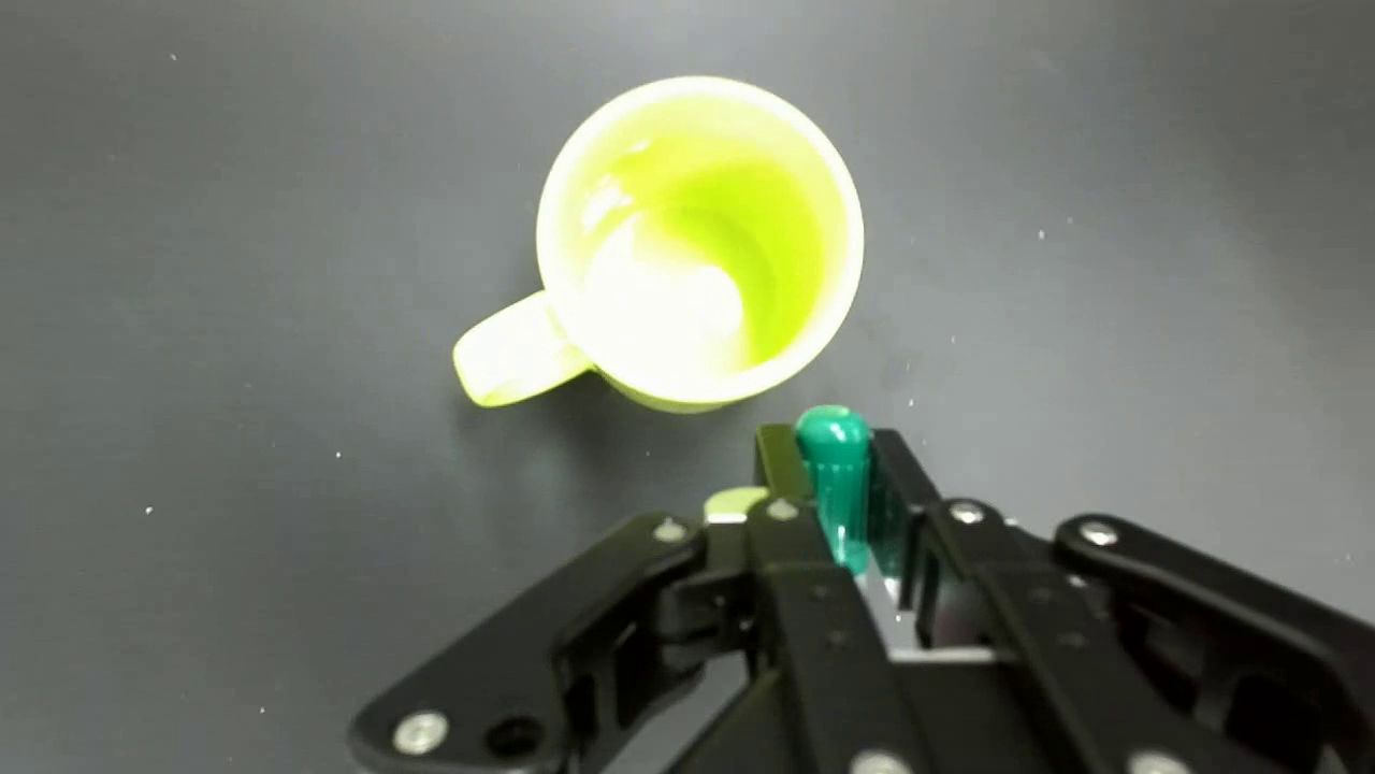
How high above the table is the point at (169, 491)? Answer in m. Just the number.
0.000
